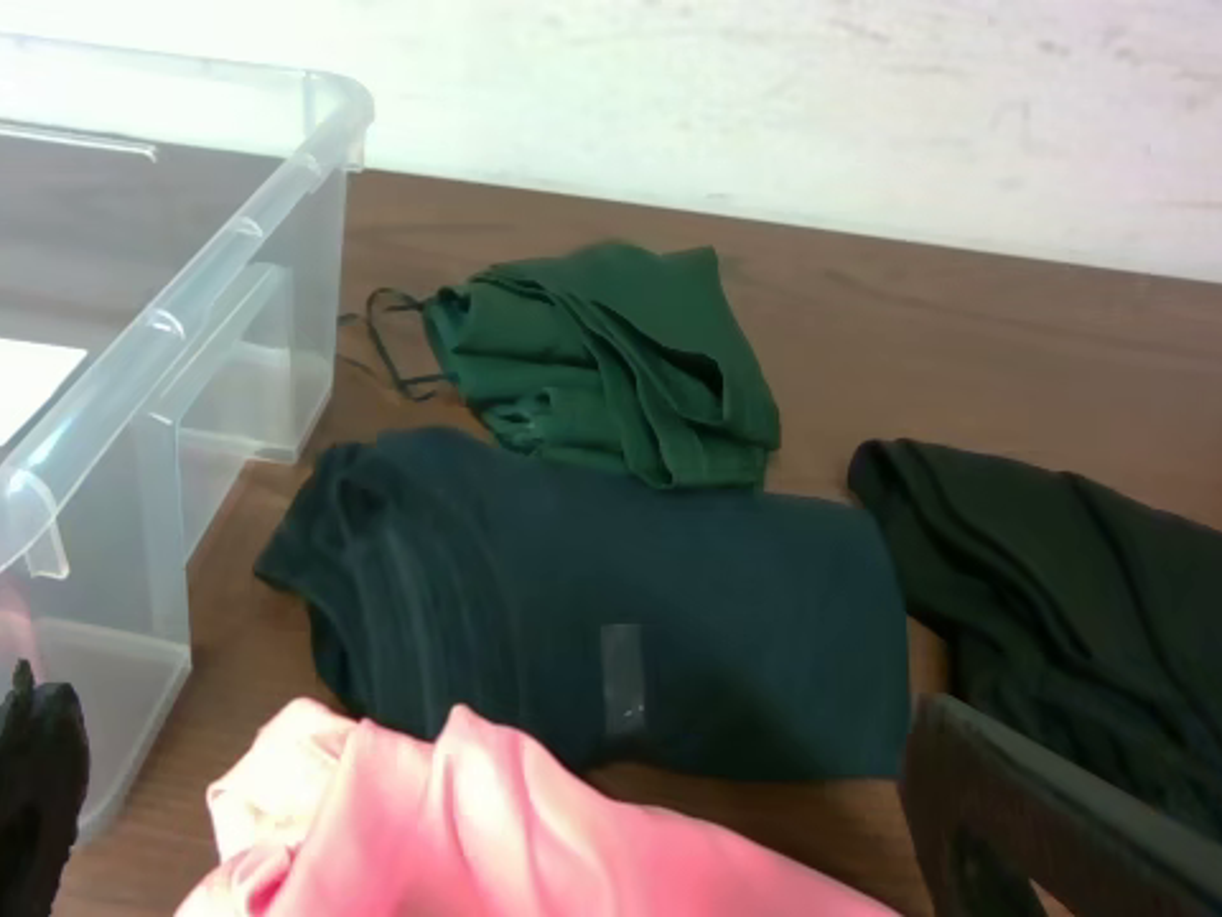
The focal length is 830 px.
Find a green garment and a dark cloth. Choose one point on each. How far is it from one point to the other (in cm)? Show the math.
Green garment: at (591, 352), depth ≈ 34.9 cm
Dark cloth: at (660, 625), depth ≈ 26.1 cm
Difference in the image plane ≈ 9.7 cm
Depth difference = 34.9 − 26.1 = 8.8 cm
Distance = √(difference in the image plane² + depth difference²) = √(9.7² + 8.8²) = 13.1 cm
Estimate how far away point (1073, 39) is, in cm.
50.9
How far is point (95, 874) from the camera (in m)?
0.221
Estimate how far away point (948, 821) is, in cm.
8.7
